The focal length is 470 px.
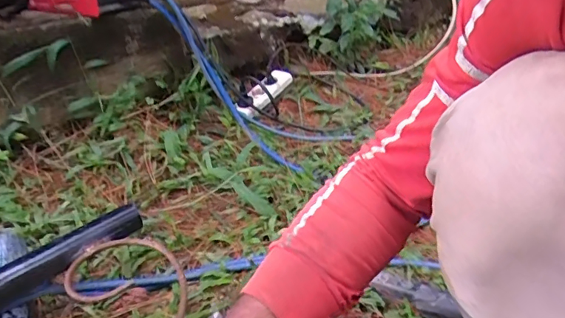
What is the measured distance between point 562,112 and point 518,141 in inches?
0.91

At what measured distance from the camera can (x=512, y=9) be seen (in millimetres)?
268

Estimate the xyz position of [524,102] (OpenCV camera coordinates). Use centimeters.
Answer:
(12.4, -2.9, 24.5)

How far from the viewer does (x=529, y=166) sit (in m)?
0.231

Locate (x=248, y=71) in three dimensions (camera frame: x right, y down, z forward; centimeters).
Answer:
(-8.3, -21.1, 113.4)

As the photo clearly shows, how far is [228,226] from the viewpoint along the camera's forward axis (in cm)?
80.1

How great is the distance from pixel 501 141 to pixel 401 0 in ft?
4.151

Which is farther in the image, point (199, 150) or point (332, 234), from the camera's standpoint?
point (199, 150)

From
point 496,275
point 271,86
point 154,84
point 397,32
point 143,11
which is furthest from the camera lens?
point 397,32

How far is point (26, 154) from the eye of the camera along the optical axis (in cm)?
88.8

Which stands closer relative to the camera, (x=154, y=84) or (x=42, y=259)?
(x=42, y=259)

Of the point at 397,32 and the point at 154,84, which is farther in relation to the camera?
the point at 397,32

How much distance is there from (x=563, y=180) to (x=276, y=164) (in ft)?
2.425

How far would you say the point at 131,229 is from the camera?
662 mm

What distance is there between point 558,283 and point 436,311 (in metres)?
0.409

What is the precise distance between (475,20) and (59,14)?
809mm

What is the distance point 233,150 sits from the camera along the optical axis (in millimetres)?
975

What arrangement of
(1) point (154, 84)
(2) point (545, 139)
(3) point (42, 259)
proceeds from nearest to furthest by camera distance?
(2) point (545, 139) → (3) point (42, 259) → (1) point (154, 84)

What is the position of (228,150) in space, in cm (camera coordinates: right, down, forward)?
(-11.1, -1.7, 96.4)

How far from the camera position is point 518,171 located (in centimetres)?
23.4

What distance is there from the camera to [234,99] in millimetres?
1097

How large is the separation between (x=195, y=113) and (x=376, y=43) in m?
0.614

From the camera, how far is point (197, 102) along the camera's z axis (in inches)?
40.72
